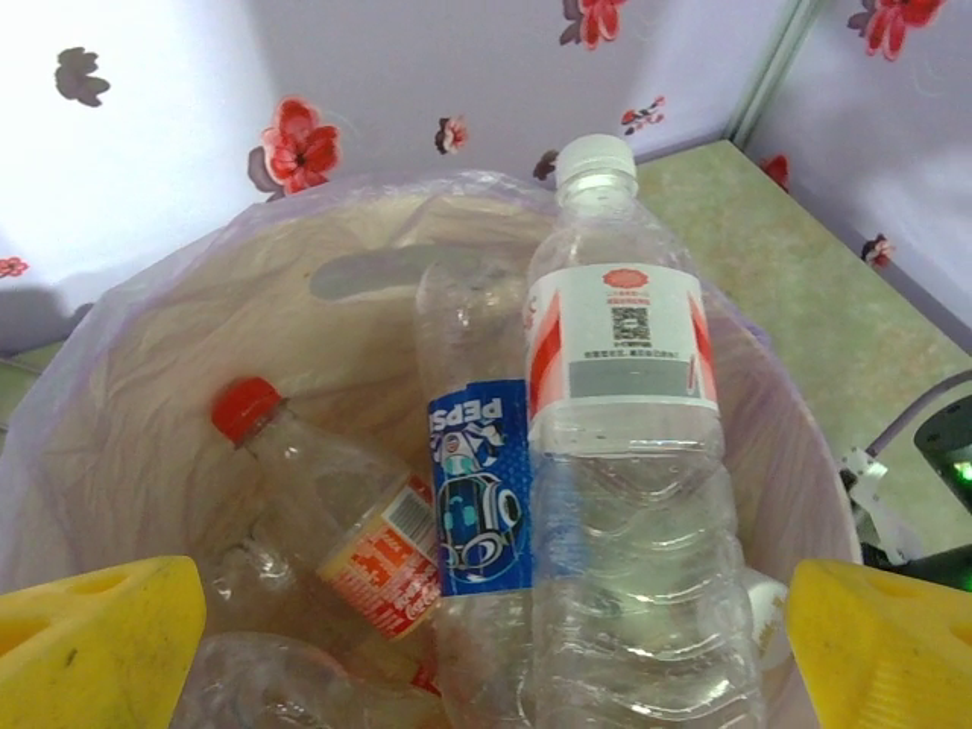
Using the white cap @ (596, 158) as the anchor, say whether the red-cap bottle @ (342, 517) is right or left of it in the image.

left

As the frame is displayed, does the blue-label bottle @ (477, 486) sit down or up from the white cap @ (596, 158)?

down

To get to the red-cap bottle @ (342, 517), what vertical direction in the photo does the white cap @ (596, 158) need to move in?

down

